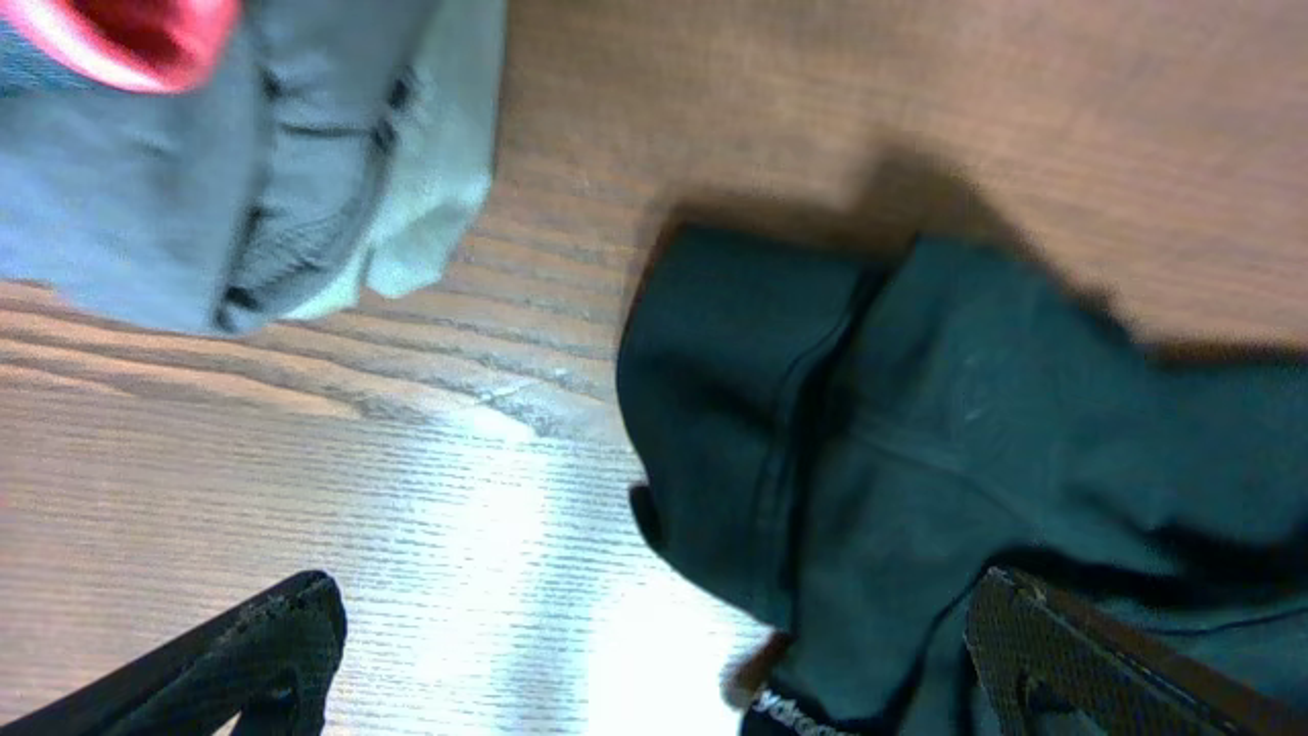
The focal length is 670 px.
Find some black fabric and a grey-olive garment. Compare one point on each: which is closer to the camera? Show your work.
Black fabric: pixel (914, 430), depth ~ 21.2 cm
Grey-olive garment: pixel (189, 201), depth ~ 15.7 cm
Comparison: 15.7 < 21.2
Closer to the camera: grey-olive garment
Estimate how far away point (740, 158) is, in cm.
22.3
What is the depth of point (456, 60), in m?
0.197
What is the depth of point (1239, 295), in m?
0.253
